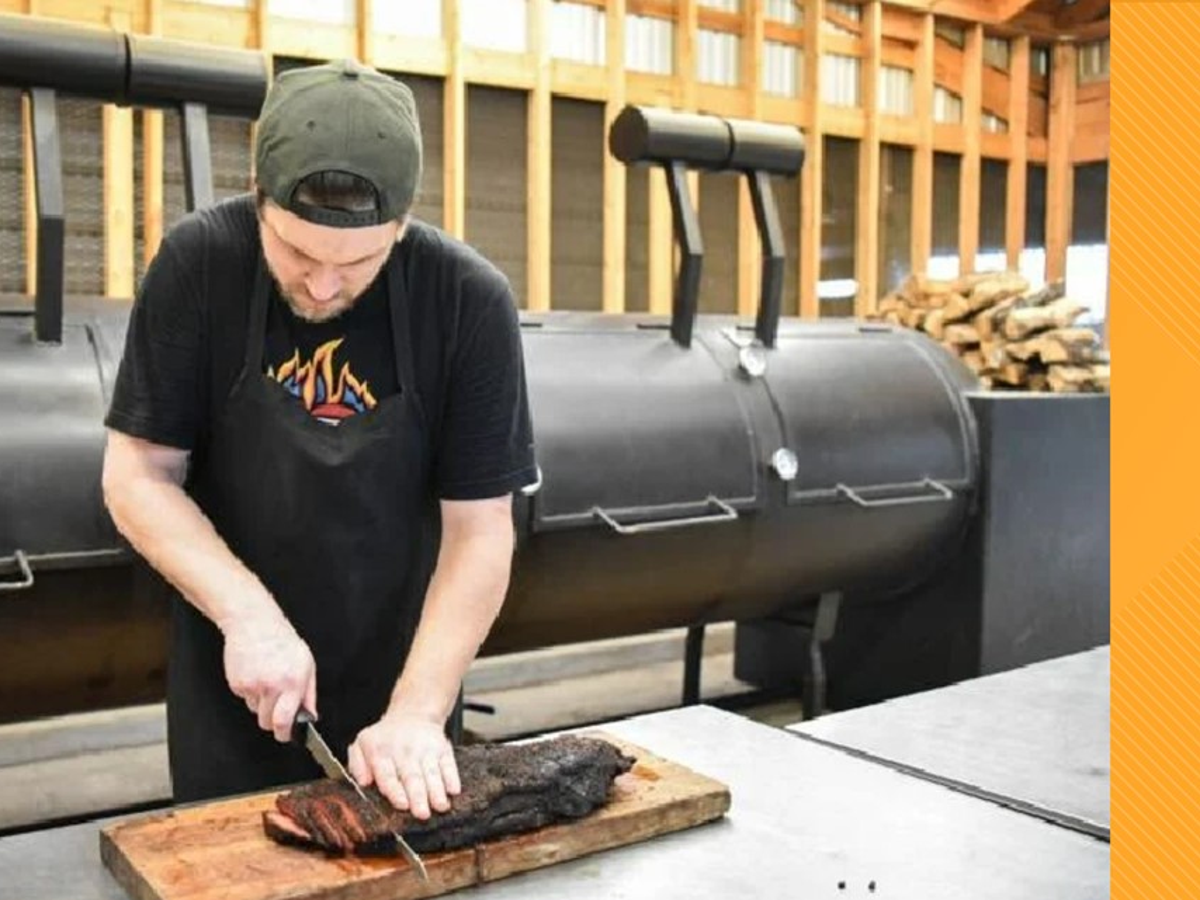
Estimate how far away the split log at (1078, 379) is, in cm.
451.6
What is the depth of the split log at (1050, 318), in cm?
470.3
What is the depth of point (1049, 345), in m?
4.578
